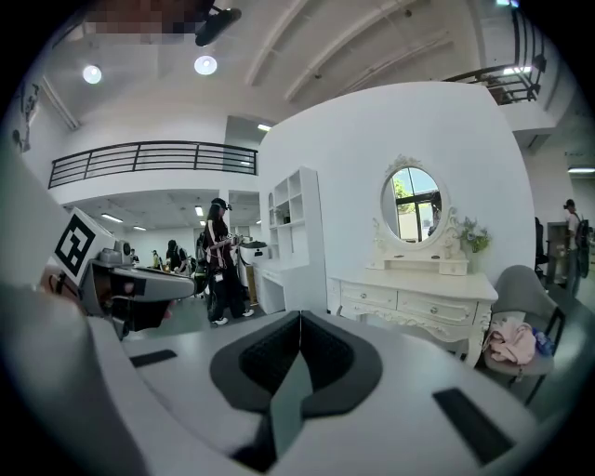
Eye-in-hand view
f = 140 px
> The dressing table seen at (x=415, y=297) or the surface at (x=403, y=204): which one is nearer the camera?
the dressing table seen at (x=415, y=297)
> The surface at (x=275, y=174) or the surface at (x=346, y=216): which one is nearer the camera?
the surface at (x=346, y=216)
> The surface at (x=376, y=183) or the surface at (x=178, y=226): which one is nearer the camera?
the surface at (x=376, y=183)
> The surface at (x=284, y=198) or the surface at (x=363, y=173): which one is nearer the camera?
the surface at (x=363, y=173)
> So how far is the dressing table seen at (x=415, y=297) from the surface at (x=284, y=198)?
1.96 metres
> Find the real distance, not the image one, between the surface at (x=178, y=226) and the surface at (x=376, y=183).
6.33 metres
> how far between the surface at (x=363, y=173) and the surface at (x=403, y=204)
0.48 metres
